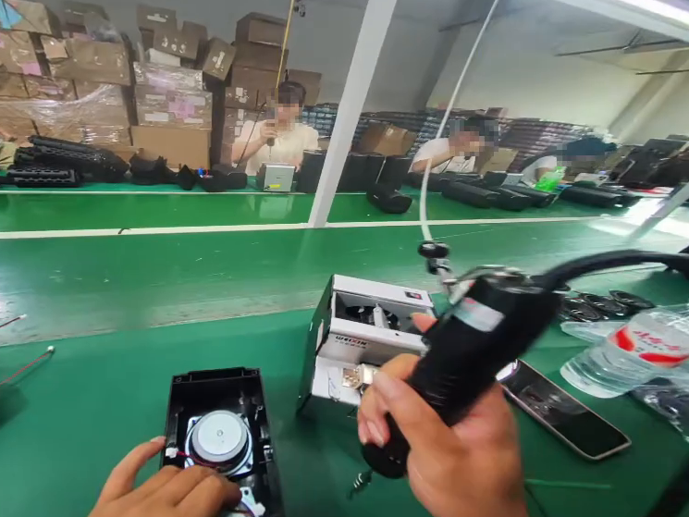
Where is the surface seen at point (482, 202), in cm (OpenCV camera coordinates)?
(61.9, -36.4, 161.0)

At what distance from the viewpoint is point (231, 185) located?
1111 millimetres

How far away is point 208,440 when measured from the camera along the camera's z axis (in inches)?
10.19

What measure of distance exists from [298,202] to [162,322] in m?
1.028

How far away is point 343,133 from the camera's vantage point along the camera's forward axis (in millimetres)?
720

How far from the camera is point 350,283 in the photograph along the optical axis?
1.336 ft

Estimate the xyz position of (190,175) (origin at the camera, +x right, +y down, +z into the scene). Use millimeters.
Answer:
(-632, -460, 1066)

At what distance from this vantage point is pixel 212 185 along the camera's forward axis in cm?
108.7

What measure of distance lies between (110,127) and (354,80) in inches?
114.90

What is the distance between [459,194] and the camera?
1598mm

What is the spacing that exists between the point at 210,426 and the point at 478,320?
0.270m

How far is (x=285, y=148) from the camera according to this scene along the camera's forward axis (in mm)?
1461

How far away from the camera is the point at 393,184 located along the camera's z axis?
4.707 ft

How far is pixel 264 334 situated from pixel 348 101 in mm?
701

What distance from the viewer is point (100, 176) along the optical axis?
0.924m

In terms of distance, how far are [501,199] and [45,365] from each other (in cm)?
175.9

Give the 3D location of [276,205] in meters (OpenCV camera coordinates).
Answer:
(-0.298, -0.312, 1.231)

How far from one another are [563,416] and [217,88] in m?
3.880
